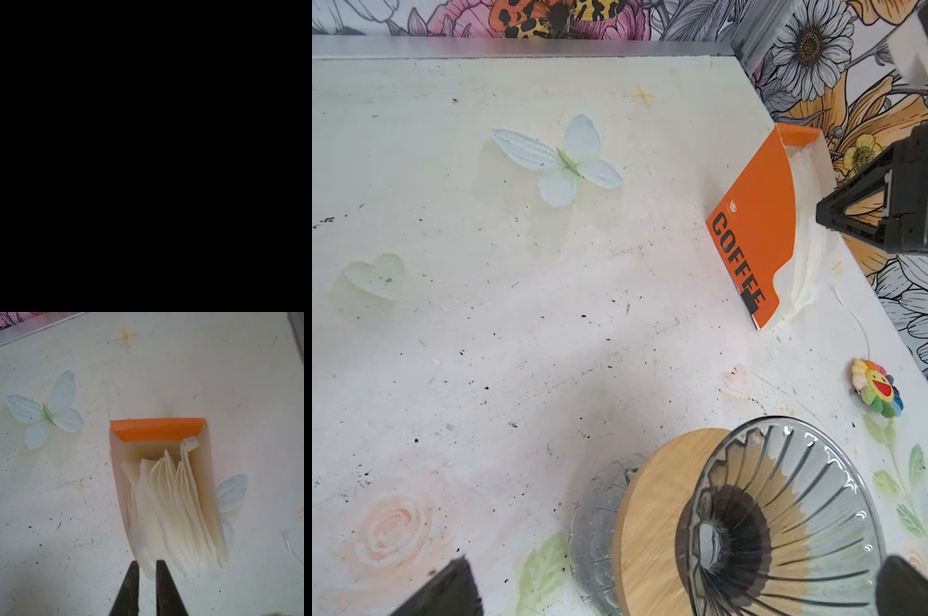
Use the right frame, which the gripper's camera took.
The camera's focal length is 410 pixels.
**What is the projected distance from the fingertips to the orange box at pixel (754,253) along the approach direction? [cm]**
33.2

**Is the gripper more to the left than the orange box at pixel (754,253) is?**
yes

